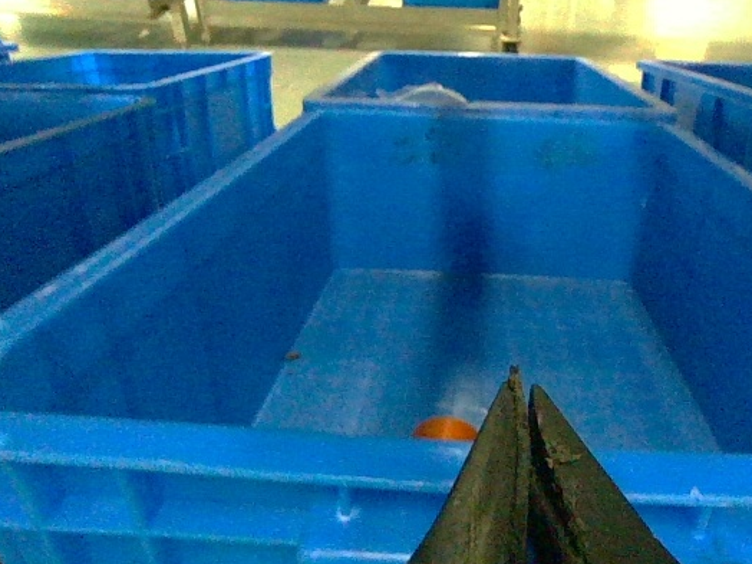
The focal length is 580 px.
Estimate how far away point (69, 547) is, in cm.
14.7
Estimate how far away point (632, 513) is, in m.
0.073
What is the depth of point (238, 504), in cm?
13.8
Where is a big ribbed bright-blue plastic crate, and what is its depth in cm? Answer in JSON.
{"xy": [554, 85], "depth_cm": 92.4}
